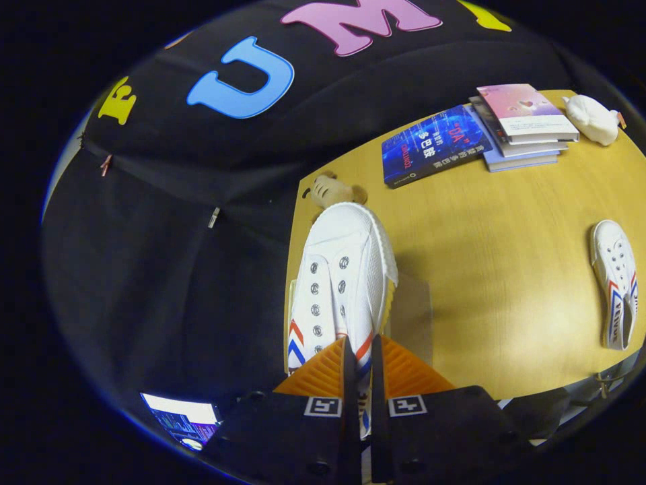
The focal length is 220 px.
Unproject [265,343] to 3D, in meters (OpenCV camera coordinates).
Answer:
(-0.294, 0.536, 0.921)

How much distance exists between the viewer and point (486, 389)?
7.96 inches

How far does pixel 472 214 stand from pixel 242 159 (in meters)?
0.872

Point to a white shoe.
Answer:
(339, 283)

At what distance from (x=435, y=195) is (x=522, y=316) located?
12.76 inches

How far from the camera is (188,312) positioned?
0.800 m

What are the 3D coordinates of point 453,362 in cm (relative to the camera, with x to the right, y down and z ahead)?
(20.8, 23.3, 27.1)

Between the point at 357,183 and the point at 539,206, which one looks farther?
the point at 357,183

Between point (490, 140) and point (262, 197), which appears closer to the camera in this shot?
point (490, 140)

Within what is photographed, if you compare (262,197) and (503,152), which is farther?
(262,197)

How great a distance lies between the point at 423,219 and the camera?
0.417 m

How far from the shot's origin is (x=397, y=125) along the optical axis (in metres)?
0.626

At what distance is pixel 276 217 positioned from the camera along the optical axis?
3.589 ft

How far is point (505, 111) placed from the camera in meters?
0.241

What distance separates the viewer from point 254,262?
1.011 meters

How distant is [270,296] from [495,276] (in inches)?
36.50

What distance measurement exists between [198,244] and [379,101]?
37.88 inches

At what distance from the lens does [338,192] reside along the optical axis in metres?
0.563
